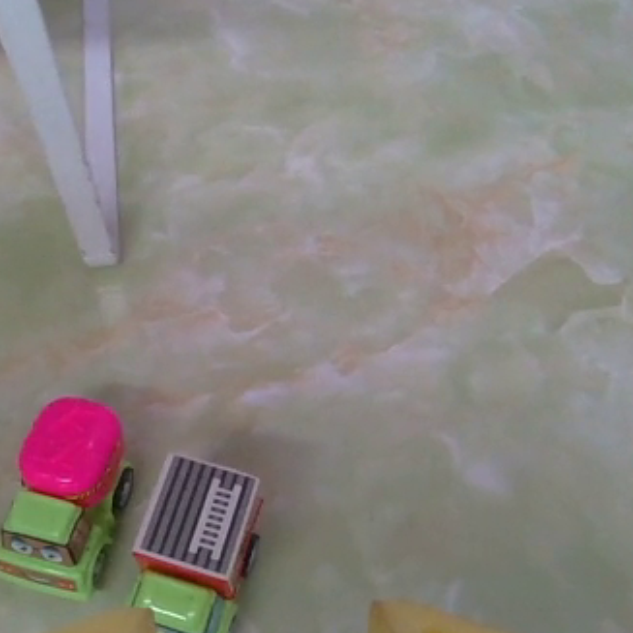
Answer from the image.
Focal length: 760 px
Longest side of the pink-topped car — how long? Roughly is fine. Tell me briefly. Measured along its longest side, the pink-topped car is about 54 mm.
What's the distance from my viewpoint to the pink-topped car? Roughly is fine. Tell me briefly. The camera is separated from the pink-topped car by 200 mm.
